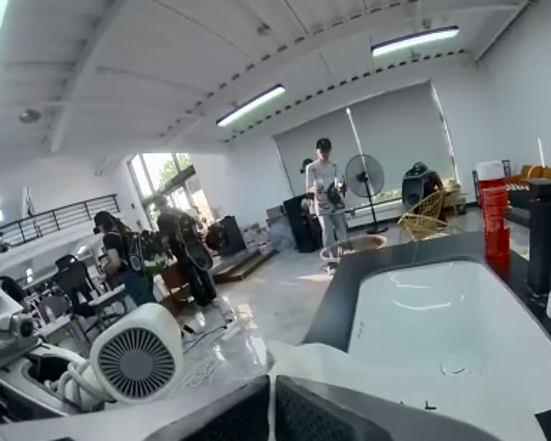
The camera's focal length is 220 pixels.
Q: Please tell me whether the hair dryer near (136, 355) or the spot at pixel (135, 182) is farther from the camera.
a. the hair dryer near (136, 355)
b. the spot at pixel (135, 182)
A: b.
Q: How far into the scene is the spot at pixel (332, 79), counting from the camera?
a. 8.23m
b. 0.87m
c. 1.84m
d. 3.89m
A: d.
Q: What's the camera depth reading for the spot at pixel (389, 248)?
a. 1.13m
b. 0.66m
A: b.
Q: Tell me: the spot at pixel (82, 178) or the spot at pixel (152, 122), which is nearer the camera?
a. the spot at pixel (82, 178)
b. the spot at pixel (152, 122)
A: b.
